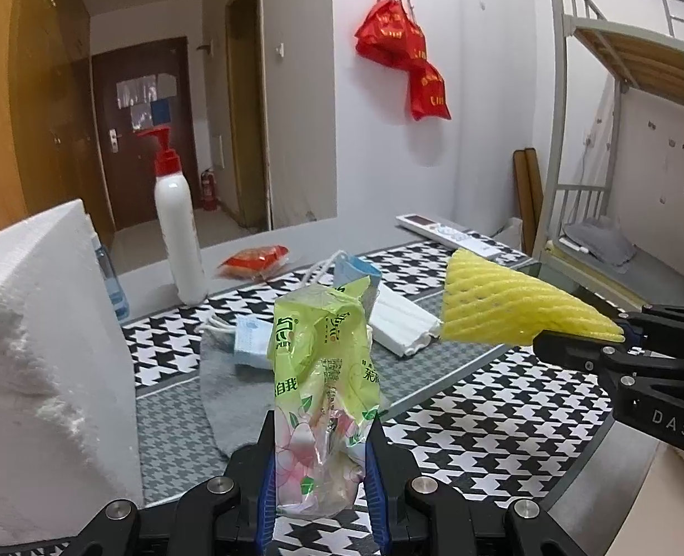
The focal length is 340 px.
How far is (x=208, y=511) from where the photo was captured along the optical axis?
0.059m

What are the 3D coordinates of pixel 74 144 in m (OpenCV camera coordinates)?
(-1.845, -1.055, 1.753)

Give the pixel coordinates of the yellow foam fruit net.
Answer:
[512, 306]

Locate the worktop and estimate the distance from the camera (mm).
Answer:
(484, 434), 210 mm

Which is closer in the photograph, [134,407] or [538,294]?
[538,294]

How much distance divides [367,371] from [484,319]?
9.6 cm

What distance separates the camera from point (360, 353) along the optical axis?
0.114 metres

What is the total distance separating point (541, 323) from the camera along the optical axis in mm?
163

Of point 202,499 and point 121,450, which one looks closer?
point 202,499

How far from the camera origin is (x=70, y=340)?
130 mm

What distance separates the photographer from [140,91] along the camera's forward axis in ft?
9.042

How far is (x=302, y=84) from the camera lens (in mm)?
1464

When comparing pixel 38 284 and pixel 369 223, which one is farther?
pixel 369 223

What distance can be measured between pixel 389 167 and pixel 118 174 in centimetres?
300.4

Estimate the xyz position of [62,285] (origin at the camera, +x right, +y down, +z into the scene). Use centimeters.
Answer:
(-14.6, -0.3, 13.7)

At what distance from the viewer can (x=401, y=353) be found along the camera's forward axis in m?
0.282

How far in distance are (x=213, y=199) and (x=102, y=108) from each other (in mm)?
1686

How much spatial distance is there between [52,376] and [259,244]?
1.404 ft

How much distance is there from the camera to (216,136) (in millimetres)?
3042
